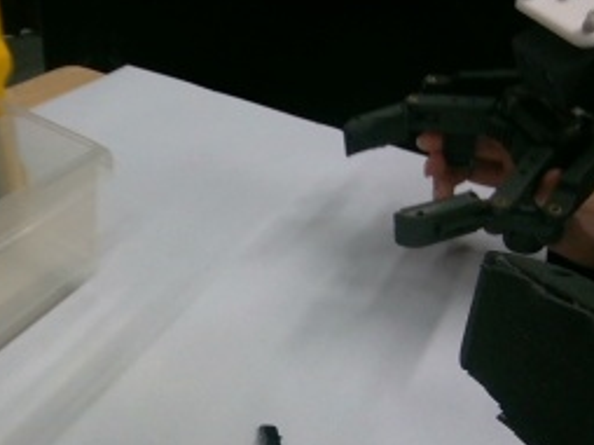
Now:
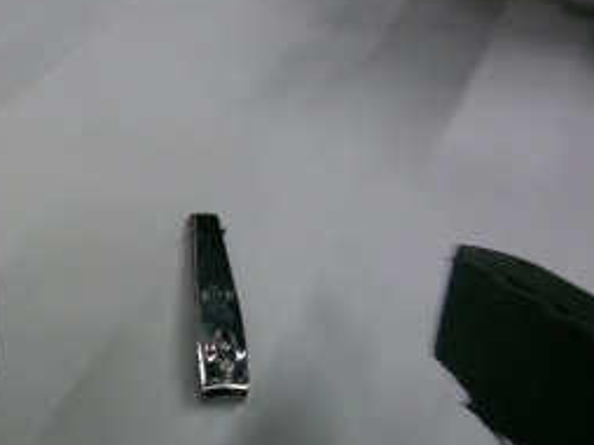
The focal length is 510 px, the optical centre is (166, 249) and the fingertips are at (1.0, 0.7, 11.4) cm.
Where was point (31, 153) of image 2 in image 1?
[164, 382]
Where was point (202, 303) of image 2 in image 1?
out of view
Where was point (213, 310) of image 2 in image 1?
out of view
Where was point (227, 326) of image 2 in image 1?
out of view
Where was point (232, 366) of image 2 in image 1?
out of view
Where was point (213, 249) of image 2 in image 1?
out of view
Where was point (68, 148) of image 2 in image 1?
[186, 378]
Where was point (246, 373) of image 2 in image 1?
out of view
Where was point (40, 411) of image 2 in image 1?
out of view
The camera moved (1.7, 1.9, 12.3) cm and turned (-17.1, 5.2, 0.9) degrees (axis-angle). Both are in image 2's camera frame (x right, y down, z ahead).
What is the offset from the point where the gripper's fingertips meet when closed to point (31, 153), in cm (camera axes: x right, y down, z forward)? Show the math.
In image 1: (164, 382)
Lens distortion: small
Without the rotation = (164, 382) rotated by (17.1, -5.2, -0.9) degrees = (119, 227)
Disparity in x = 119 - 31 = 88 px
Pixels from centre = 119 - 166 = -47 px
Depth = (focal length × move right - pixels from centre × move ahead) / disparity = (510 × 1.7 - (-47) × 12.3) / 88 = (867 - (-578.1)) / 88 = 1445.1 / 88 = 16.4 cm
Right of the camera = (x - centre x) × depth / focal length = (31 - 166) × 16.4 / 510 = -4.3 cm
Down from the camera = (y - centre y) × depth / focal length = (153 - 249) × 16.4 / 510 = -3.1 cm
From the fingertips = (right, down, depth) - fingertips = (-4.3, -3.1, 16.4) - (1.0, 0.7, 11.4) = (-5.3, -3.8, 5.0) cm
Between the fingers? no
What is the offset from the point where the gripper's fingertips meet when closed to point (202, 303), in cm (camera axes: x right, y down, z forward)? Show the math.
In image 1: out of view, so can't triangulate
Depth ≈ 13.0 cm
Right of the camera = (x - centre x) × depth / focal length = (202 - 166) × 13.0 / 510 = 0.9 cm
Down from the camera = (y - centre y) × depth / focal length = (303 - 249) × 13.0 / 510 = 1.4 cm
From the fingertips = (right, down, depth) - fingertips = (0.9, 1.4, 13.0) - (1.0, 0.7, 11.4) = (-0.1, 0.7, 1.6) cm
Between the fingers? maybe
